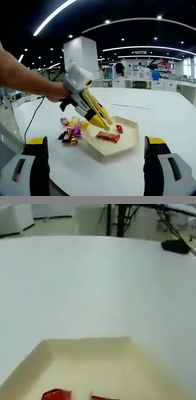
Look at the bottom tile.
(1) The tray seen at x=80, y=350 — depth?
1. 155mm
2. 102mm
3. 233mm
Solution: 3.
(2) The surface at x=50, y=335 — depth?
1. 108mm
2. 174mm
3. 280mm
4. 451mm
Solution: 3.
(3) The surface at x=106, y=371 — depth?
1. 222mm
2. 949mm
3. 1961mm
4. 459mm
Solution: 1.
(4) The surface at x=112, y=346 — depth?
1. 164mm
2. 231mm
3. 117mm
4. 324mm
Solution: 2.
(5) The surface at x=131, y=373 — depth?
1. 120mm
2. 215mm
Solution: 2.
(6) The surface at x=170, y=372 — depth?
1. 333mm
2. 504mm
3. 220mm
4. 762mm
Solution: 3.
